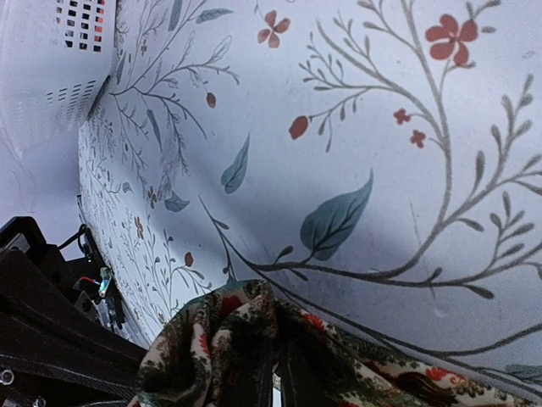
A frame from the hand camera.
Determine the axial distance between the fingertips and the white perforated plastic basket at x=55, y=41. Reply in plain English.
The white perforated plastic basket: 137 mm.
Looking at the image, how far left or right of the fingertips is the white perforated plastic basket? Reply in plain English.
173 mm to the left, approximately.
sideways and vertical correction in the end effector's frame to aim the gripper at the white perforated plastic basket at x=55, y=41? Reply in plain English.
Go 173 mm to the left and 133 mm up.
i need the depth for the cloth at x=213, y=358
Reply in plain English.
Depth: 72 mm.
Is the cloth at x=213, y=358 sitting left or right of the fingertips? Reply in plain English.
Hmm, left.
